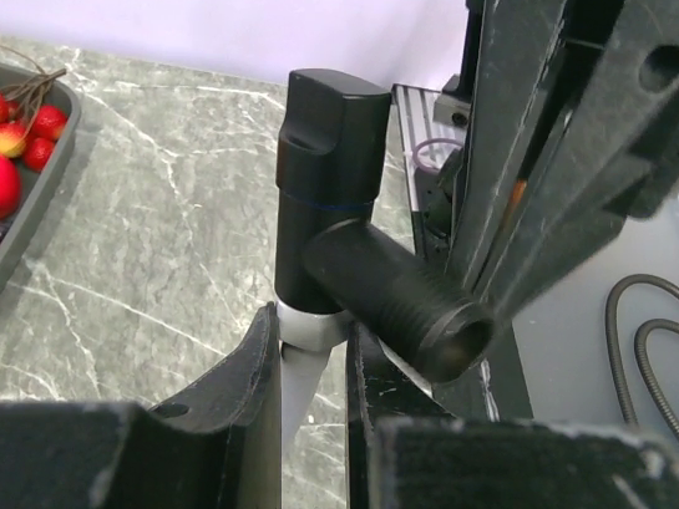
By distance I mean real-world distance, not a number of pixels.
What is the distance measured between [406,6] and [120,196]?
0.485 m

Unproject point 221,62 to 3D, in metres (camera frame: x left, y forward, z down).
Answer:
(0.189, 0.784, -0.306)

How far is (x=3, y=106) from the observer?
1.739ft

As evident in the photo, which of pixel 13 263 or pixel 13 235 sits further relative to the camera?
pixel 13 263

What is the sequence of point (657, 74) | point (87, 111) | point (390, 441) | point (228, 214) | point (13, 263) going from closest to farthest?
1. point (390, 441)
2. point (657, 74)
3. point (13, 263)
4. point (228, 214)
5. point (87, 111)

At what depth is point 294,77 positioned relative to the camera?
11.3 cm

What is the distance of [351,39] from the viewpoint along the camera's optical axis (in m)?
0.759

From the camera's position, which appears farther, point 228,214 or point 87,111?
point 87,111

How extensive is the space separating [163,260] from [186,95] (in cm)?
28.5

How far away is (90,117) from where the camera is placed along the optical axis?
0.644m

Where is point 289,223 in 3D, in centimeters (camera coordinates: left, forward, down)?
(1.2, 12.1, -0.8)

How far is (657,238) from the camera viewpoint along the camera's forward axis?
766 millimetres

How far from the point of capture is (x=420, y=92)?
0.837 meters

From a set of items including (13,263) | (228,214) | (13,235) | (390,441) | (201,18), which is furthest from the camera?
(201,18)

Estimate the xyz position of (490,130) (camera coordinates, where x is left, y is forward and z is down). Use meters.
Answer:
(-0.034, 0.109, -0.028)

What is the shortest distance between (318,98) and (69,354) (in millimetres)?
462

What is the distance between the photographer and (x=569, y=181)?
103 mm

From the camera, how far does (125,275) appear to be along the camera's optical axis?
53.0 centimetres

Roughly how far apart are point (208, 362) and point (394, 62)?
0.563 metres

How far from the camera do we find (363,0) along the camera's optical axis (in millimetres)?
711

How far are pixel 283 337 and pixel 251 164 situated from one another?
1.841 feet

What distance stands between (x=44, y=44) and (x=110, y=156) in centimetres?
24.0
